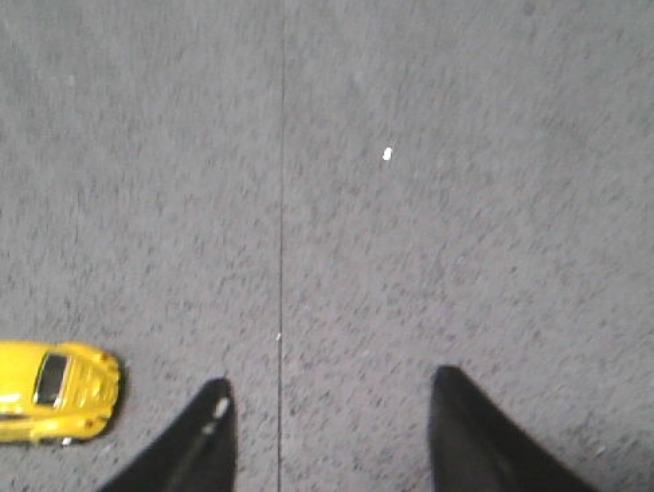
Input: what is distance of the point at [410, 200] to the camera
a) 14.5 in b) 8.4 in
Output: a) 14.5 in
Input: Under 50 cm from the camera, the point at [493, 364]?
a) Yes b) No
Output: a) Yes
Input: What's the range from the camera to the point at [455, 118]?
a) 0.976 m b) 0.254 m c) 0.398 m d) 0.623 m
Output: c) 0.398 m
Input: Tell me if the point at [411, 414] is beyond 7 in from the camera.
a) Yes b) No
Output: a) Yes
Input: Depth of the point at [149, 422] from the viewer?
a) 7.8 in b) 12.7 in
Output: b) 12.7 in
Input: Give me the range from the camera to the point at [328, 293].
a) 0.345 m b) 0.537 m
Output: a) 0.345 m
